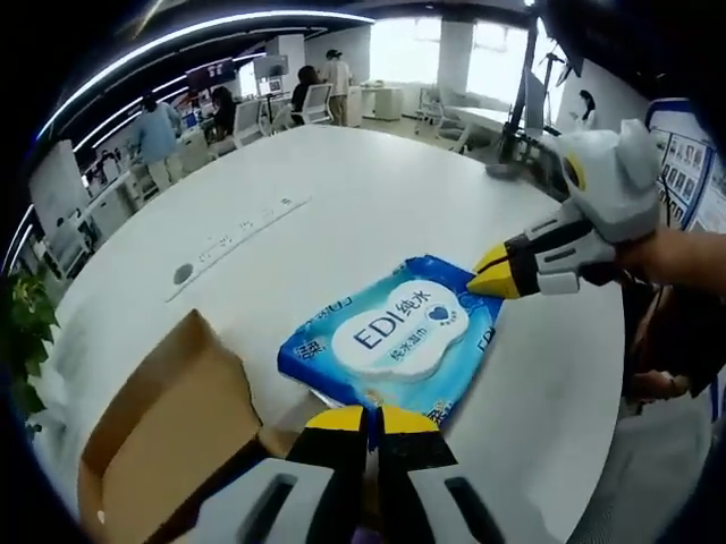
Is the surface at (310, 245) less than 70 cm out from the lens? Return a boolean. true
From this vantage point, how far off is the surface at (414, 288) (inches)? approx. 7.7 in
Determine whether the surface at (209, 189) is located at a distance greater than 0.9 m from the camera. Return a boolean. false
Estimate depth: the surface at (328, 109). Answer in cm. approx. 212.8 cm
